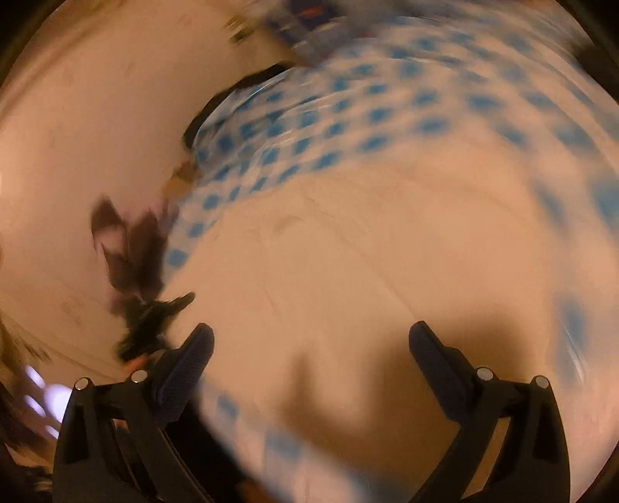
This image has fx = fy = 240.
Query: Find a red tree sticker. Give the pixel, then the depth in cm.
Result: I don't see any red tree sticker in this image.
Query: Which is closest to the camera between the checked cover at (348, 108) and the point at (171, 155)?
Result: the checked cover at (348, 108)
